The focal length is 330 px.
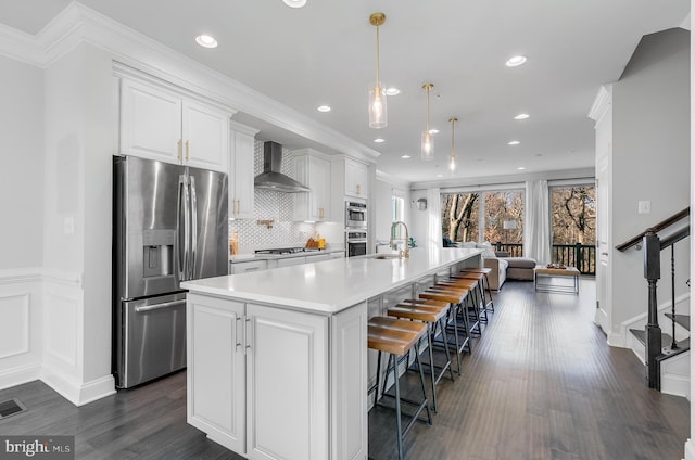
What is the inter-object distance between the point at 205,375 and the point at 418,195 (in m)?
9.44

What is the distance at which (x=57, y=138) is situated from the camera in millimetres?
2539

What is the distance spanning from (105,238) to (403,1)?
2664mm

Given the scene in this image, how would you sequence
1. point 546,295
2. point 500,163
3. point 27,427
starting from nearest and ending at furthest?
point 27,427 → point 546,295 → point 500,163

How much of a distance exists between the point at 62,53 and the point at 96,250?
4.96 ft

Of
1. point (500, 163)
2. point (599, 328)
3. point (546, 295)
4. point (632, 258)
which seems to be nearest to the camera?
point (632, 258)

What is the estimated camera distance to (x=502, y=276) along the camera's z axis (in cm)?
665

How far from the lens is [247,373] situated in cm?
160

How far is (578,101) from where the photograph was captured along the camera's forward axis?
3.90 meters

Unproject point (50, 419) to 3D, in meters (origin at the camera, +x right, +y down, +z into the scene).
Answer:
(-1.88, 1.20, 2.08)

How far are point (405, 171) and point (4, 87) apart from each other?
738 cm

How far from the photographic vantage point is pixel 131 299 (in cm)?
247

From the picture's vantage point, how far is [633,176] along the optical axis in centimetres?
327

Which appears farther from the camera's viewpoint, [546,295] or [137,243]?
[546,295]

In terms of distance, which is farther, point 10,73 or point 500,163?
point 500,163

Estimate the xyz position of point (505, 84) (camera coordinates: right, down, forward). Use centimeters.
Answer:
(163, -151, 340)

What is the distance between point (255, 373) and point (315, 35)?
2419 mm

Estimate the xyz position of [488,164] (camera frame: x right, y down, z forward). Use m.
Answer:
(3.25, -1.52, 7.59)

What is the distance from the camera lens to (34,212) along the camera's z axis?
2643mm

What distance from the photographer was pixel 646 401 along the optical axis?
2.26m

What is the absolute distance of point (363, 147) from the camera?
588 centimetres

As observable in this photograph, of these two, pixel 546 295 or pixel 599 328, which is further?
pixel 546 295

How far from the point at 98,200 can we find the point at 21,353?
55.4 inches
